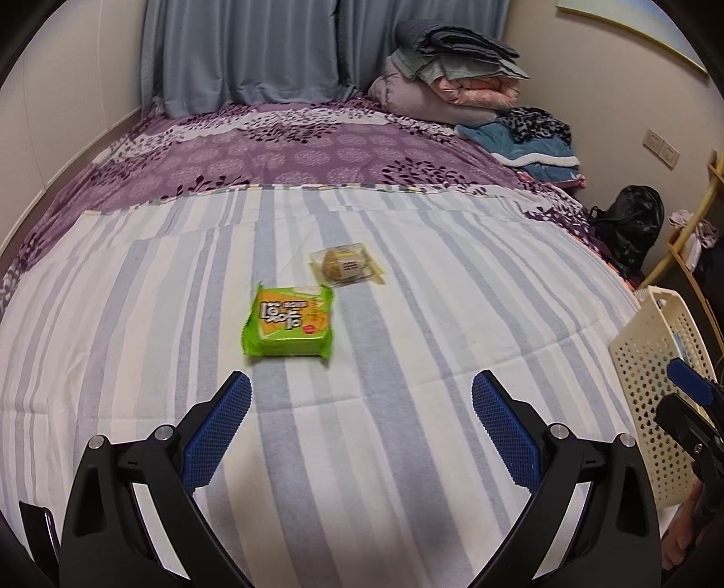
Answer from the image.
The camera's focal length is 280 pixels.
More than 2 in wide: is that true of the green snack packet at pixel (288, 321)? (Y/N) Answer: Y
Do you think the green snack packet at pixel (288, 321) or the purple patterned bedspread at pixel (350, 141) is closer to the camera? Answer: The green snack packet
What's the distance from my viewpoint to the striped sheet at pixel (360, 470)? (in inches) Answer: About 6.5 in
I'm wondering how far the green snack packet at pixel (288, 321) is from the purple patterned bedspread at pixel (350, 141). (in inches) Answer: About 29.1 in
